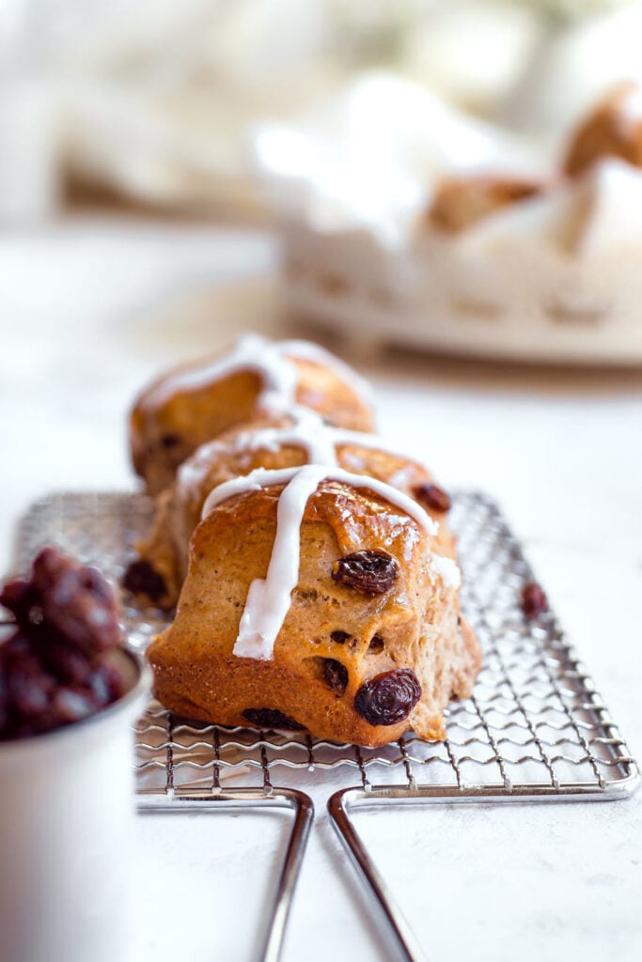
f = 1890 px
What is the depth value of the glazed bun top near column 240, row 400, in cm? Just the number. Answer: 48.6
